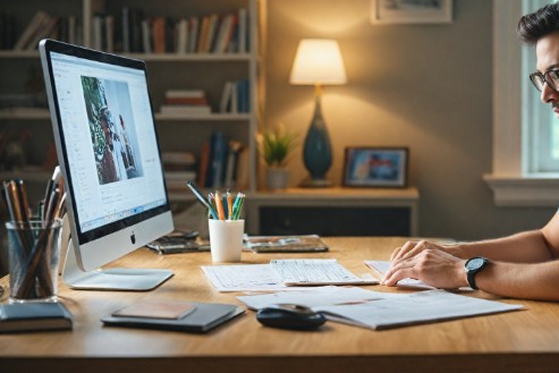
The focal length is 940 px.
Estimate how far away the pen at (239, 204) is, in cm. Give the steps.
Edge pixels: (240, 192), (235, 220)
Real size across the line of sight ≈ 6.1 cm
Apparent size = √((240 - 235)² + (220 - 192)²) = 28 px
Distance = focal length × real size / apparent size = 940 × 6.1 / 28 = 204.8 cm
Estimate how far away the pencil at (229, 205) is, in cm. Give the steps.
Edge pixels: (228, 190), (230, 219)
Real size across the line of sight ≈ 6.4 cm
Apparent size = √((230 - 228)² + (219 - 190)²) = 29 px
Distance = focal length × real size / apparent size = 940 × 6.4 / 29 = 207.4 cm
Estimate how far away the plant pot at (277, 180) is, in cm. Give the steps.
Edge pixels: (265, 178), (289, 178)
Real size across the line of sight ≈ 9.7 cm
Apparent size = 289 - 265 = 24 px
Distance = focal length × real size / apparent size = 940 × 9.7 / 24 = 379.9 cm
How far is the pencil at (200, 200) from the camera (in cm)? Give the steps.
Edge pixels: (189, 181), (216, 219)
Real size across the line of sight ≈ 10.4 cm
Apparent size = √((216 - 189)² + (219 - 181)²) = 47 px
Distance = focal length × real size / apparent size = 940 × 10.4 / 47 = 208.0 cm
